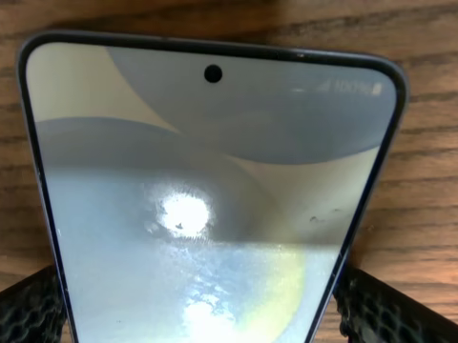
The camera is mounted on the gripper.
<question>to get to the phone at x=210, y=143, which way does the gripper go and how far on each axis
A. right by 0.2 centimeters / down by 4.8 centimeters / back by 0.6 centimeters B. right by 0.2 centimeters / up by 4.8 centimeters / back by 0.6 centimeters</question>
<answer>B.</answer>
